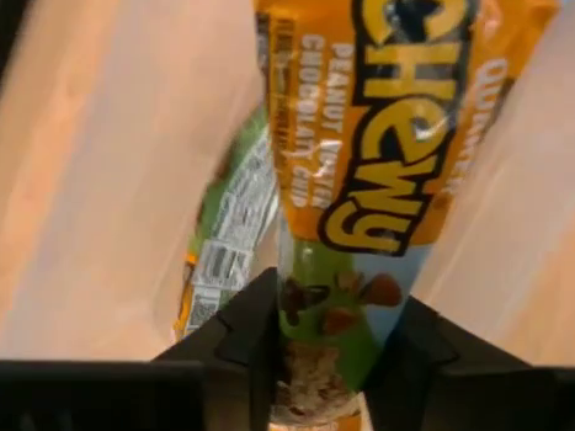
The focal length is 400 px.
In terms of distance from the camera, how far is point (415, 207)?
0.054m

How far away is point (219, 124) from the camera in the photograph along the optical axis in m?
0.188

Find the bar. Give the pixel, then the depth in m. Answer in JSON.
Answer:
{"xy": [336, 303], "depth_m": 0.065}

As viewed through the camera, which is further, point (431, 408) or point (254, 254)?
point (254, 254)

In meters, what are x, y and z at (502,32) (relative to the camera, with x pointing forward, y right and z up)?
(0.043, 0.023, 0.019)

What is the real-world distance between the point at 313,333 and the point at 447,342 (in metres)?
0.022

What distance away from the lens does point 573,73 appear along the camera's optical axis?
0.158m

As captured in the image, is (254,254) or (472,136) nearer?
(472,136)

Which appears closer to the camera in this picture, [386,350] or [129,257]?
[386,350]

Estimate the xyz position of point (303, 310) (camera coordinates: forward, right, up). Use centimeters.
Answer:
(6.7, 0.3, -1.6)

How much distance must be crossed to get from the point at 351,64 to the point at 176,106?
0.164 metres

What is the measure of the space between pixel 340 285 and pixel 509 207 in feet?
0.424

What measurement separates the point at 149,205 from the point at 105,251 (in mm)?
35

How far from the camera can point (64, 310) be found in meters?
0.206

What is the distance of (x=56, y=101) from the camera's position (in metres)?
0.207

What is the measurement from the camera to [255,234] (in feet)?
0.549

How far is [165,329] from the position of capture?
0.191 meters

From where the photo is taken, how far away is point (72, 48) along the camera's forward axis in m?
0.205
